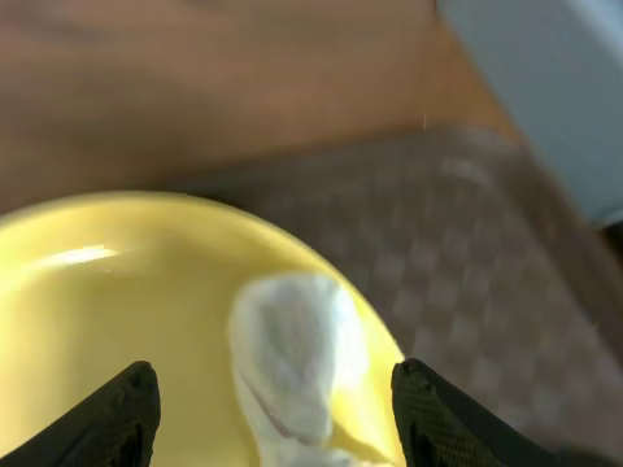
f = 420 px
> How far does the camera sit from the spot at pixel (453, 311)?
17.8 cm
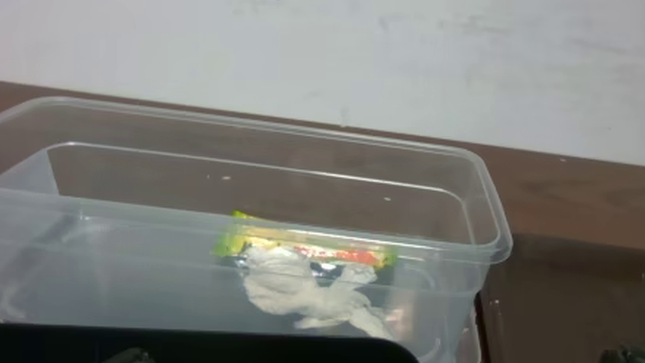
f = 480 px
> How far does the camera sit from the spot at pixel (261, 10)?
57.5 cm
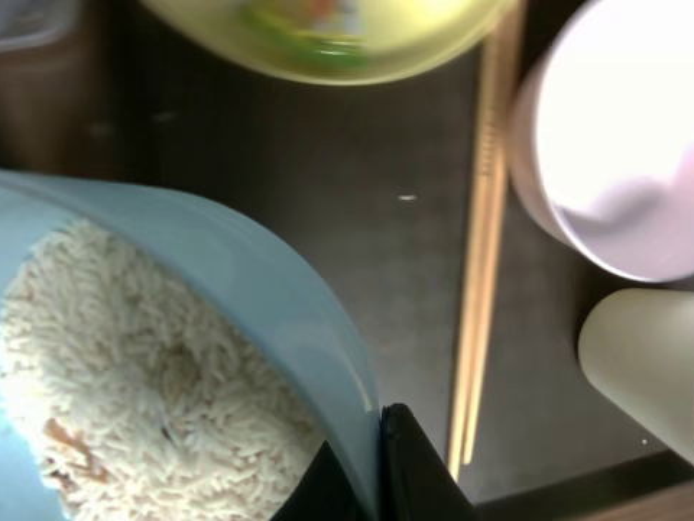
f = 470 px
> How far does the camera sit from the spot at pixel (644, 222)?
22.1 cm
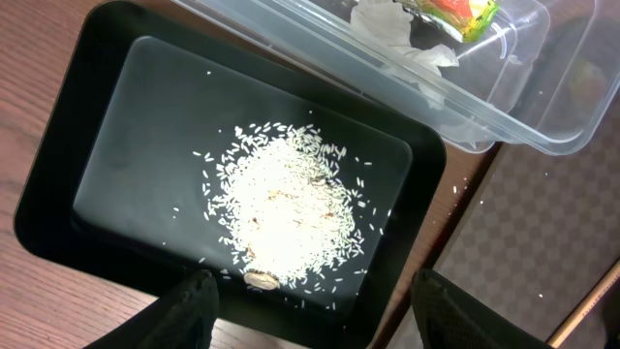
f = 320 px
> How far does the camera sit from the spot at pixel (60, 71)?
24.7 cm
